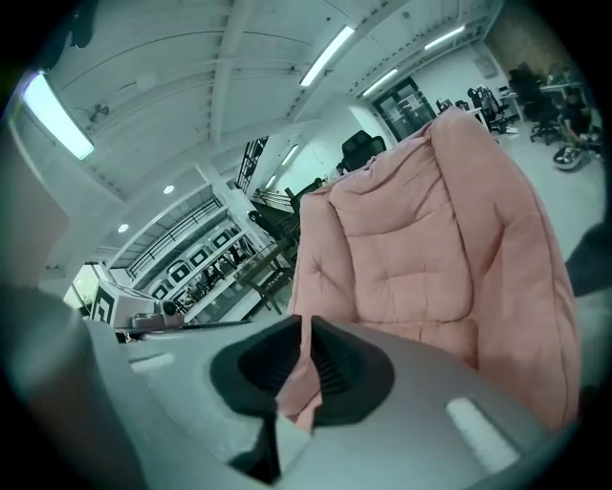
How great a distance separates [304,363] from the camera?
0.301m

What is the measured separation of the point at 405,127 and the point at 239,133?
15.546ft

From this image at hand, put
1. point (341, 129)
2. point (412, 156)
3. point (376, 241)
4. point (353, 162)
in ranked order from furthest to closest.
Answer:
point (341, 129)
point (353, 162)
point (376, 241)
point (412, 156)

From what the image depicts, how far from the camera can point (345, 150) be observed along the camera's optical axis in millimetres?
1447

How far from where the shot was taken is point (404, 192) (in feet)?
1.126

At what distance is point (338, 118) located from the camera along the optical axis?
3.273 meters

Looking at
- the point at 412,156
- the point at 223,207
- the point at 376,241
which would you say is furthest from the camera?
the point at 223,207

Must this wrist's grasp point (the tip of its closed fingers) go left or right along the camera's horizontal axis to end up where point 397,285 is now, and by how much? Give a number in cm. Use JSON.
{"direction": "right", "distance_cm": 28.7}

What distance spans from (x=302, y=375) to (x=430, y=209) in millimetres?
544

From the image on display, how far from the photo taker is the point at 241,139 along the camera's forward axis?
2.422 m

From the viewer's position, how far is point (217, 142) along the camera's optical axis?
6.889ft

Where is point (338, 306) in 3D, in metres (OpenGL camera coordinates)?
(0.099, -0.191, -0.424)

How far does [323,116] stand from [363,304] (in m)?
5.047

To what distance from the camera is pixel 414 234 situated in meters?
0.360

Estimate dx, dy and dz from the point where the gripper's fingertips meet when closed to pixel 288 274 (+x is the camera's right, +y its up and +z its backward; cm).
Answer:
(-22.3, -31.3, -170.2)

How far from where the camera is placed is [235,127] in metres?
2.262

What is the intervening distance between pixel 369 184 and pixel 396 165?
97 mm

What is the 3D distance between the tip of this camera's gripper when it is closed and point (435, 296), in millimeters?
413

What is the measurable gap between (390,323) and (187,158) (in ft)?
11.261

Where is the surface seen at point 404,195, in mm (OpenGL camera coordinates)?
(274, 140, -347)

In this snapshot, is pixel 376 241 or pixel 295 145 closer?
pixel 376 241

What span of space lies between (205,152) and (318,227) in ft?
9.903

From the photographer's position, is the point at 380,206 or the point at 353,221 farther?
the point at 353,221

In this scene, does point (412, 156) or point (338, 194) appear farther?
point (338, 194)

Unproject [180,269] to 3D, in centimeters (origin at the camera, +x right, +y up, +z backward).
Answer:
(-169.5, -32.1, -156.2)

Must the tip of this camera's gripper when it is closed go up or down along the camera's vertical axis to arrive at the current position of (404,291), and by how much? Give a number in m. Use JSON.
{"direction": "down", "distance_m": 0.085}

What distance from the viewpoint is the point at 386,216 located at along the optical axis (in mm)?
400
